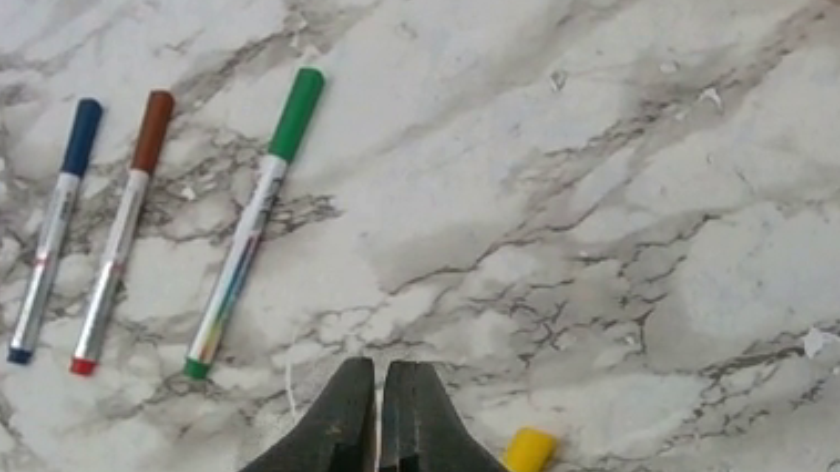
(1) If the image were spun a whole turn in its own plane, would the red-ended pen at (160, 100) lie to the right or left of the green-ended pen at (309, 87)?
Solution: left
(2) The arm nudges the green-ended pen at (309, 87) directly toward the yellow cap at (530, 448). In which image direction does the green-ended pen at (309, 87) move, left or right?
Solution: right
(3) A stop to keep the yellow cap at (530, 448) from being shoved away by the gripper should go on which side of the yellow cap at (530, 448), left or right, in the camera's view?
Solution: right
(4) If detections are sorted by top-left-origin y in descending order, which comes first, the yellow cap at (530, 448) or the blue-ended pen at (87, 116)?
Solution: the yellow cap
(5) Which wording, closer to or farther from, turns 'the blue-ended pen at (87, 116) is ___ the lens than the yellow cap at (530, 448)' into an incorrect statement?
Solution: closer to
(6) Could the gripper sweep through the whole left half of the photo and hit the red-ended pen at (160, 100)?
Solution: yes
